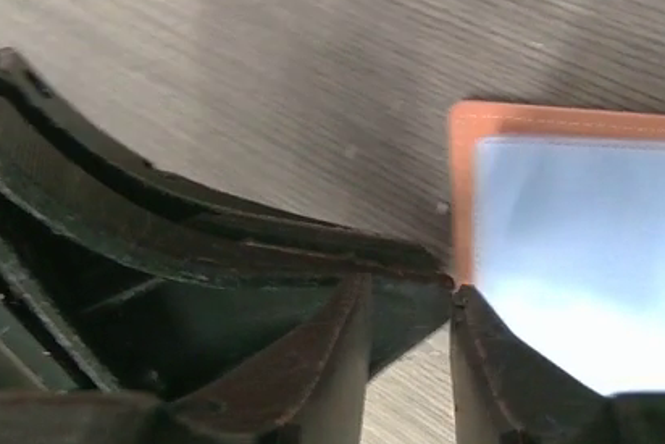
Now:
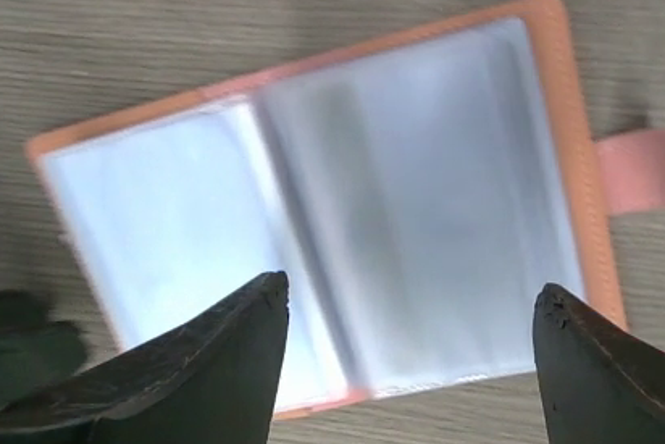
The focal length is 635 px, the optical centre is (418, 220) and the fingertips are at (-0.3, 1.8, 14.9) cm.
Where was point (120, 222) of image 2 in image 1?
[526, 227]
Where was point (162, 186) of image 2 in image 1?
[593, 210]
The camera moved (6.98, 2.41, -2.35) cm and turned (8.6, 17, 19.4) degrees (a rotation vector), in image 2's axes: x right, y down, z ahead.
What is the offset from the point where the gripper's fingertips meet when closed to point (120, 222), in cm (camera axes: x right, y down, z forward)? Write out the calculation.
Same point in image 1: (526, 227)
Lens distortion: small
Without the rotation = (526, 227) rotated by (-8.6, -17, -19.4) degrees = (352, 317)
Parallax in x = 352 - 120 = 232 px
Pixels from centre = 352 - 418 = -66 px
Depth = (focal length * move right - pixels from centre * move ahead) / parallax = (635 * 6.98 - (-66) * (-2.35)) / 232 = (4432.3 - 155.1) / 232 = 4277.2 / 232 = 18.4 cm
Right of the camera = (x - centre x) * depth / focal length = (120 - 418) * 18.4 / 635 = -8.6 cm
Down from the camera = (y - centre y) * depth / focal length = (222 - 220) * 18.4 / 635 = 0.1 cm
Offset = (right, down, depth) - fingertips = (-8.6, 0.1, 18.4) - (-0.3, 1.8, 14.9) = (-8.3, -1.7, 3.5) cm
Is that point where the fingertips would close? no
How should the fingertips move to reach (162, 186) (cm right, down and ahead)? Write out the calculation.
Same point in image 1: (593, 210)
Lens distortion: small
Without the rotation = (593, 210) rotated by (-8.6, -17, -19.4) degrees = (407, 279)
Parallax in x = 407 - 162 = 245 px
Pixels from centre = 407 - 418 = -11 px
Depth = (focal length * move right - pixels from centre * move ahead) / parallax = (635 * 6.98 - (-11) * (-2.35)) / 245 = (4432.3 - 25.85) / 245 = 4406.45 / 245 = 18.0 cm
Right of the camera = (x - centre x) * depth / focal length = (162 - 418) * 18.0 / 635 = -7.3 cm
Down from the camera = (y - centre y) * depth / focal length = (186 - 220) * 18.0 / 635 = -1.0 cm
Offset = (right, down, depth) - fingertips = (-7.3, -1.0, 18.0) - (-0.3, 1.8, 14.9) = (-7.0, -2.8, 3.1) cm
Is that point where the fingertips would close? no
